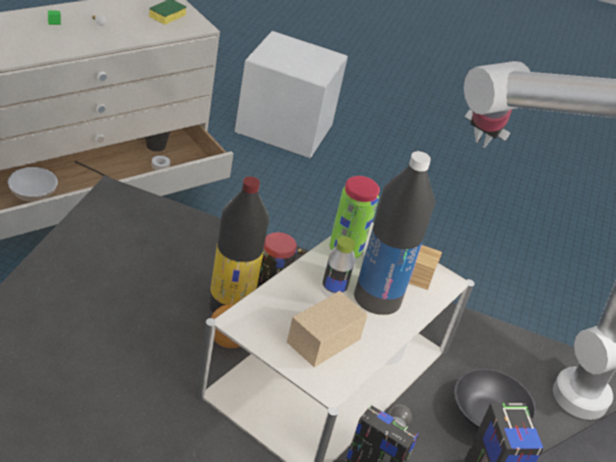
Q: distance from camera to the bottle at column 239, row 246 in feet?
A: 5.6
Q: camera to the bowl at column 488, row 391 distance pls
(Unit: feet)
A: 5.9
Q: Going by depth from the camera, is the point at column 291, row 232 the nearer one relative to the box at column 326, row 328? True or false?
A: False
Q: Distance of the jar at column 355, row 213 from the lens in feet?
A: 5.4
Q: Not the pixel distance, the real one: how far is the bottle at column 239, row 246 from the jar at column 355, row 213 in feet?
A: 0.7
